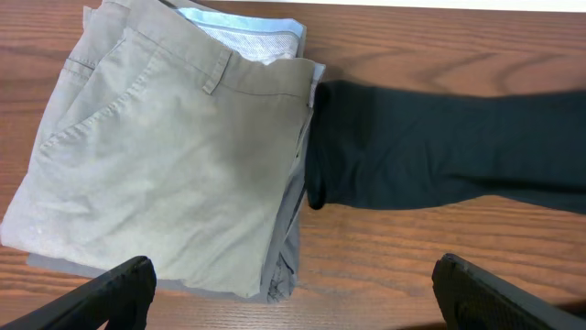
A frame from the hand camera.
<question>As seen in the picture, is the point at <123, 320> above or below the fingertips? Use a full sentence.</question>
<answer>The point at <123, 320> appears below the fingertips in the picture.</answer>
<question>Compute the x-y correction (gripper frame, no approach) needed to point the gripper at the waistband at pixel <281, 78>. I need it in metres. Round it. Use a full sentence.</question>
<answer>The gripper should go 0.01 metres to the left and 0.02 metres up.</answer>
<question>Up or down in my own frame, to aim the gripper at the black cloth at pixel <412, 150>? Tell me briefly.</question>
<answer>The gripper should go down.</answer>
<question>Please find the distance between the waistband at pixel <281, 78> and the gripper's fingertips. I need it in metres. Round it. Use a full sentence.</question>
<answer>From the fingertips, the distance to the waistband at pixel <281, 78> comes to 0.22 metres.</answer>
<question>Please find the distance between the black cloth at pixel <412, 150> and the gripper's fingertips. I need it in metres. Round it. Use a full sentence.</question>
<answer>From the fingertips, the distance to the black cloth at pixel <412, 150> comes to 0.29 metres.</answer>
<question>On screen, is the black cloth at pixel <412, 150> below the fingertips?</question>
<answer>No.</answer>
